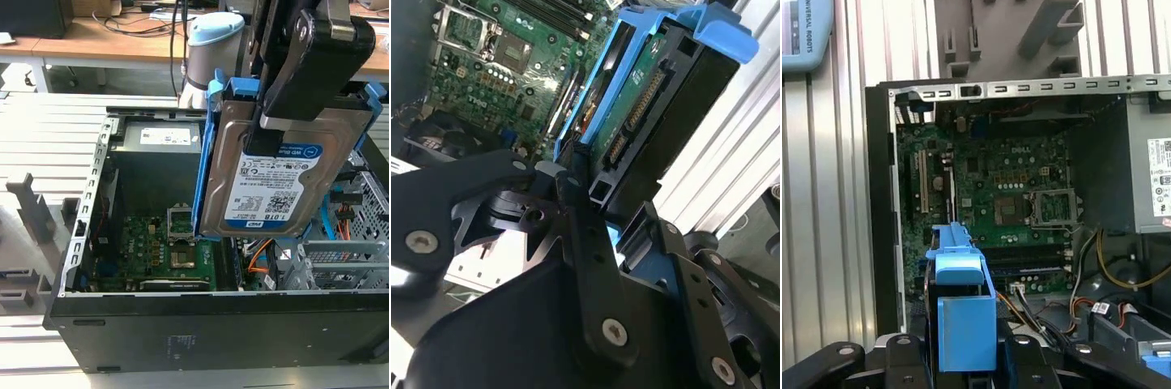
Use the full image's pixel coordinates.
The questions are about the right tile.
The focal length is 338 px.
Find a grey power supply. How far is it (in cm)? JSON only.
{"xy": [1167, 164], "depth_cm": 33.2}
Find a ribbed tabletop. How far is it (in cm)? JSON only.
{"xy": [793, 236], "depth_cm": 48.7}
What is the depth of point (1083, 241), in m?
0.47
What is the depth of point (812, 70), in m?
0.49
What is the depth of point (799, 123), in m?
0.49
